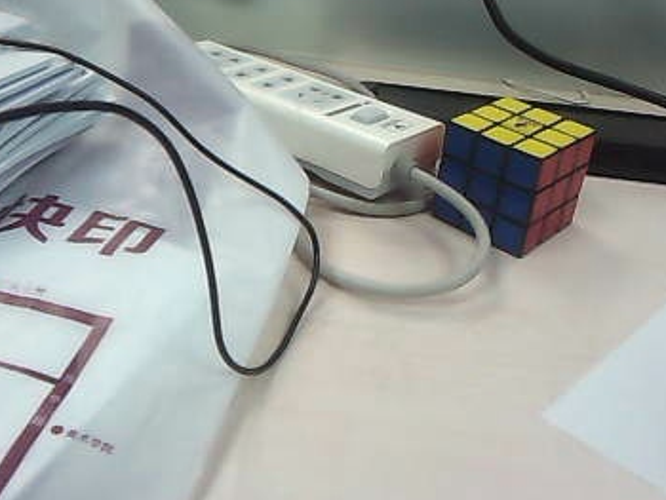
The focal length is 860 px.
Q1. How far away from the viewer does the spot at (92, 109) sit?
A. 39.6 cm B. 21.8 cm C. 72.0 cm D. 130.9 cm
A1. A. 39.6 cm

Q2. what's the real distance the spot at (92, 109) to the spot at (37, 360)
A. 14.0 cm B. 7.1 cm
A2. A. 14.0 cm

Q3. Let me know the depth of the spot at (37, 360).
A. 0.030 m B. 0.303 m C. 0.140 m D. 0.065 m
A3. B. 0.303 m

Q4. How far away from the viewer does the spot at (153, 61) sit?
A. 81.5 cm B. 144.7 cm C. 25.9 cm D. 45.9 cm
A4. D. 45.9 cm

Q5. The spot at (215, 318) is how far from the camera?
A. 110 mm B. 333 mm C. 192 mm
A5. B. 333 mm

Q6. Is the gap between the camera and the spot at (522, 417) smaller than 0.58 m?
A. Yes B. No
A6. A. Yes

